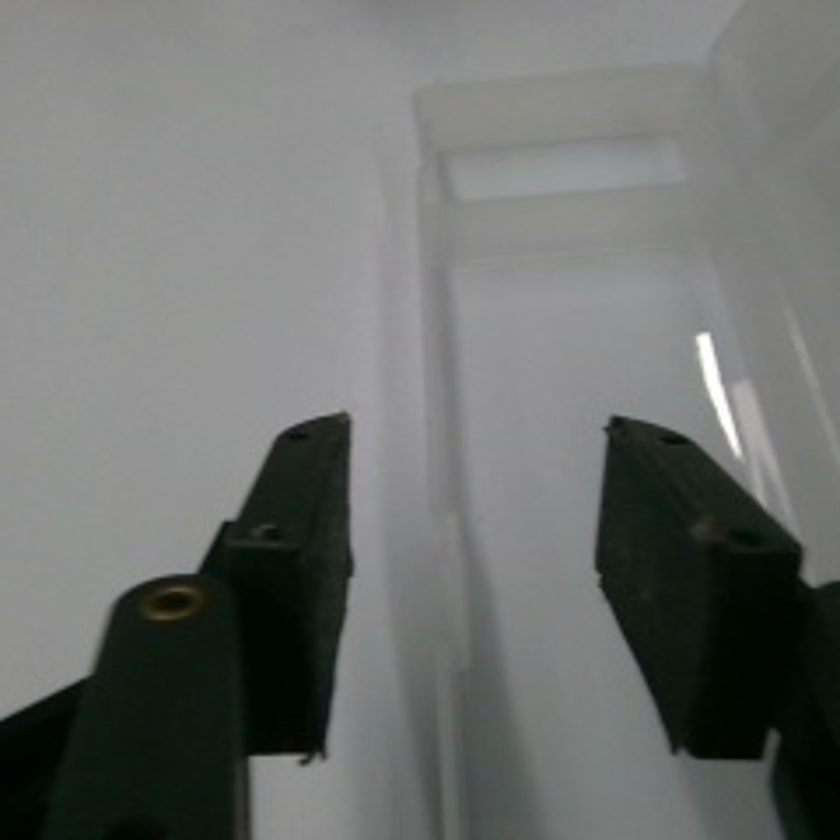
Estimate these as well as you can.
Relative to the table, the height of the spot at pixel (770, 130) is 0.0 in.
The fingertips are 1.6 in off the table.
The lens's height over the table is 5.6 in.
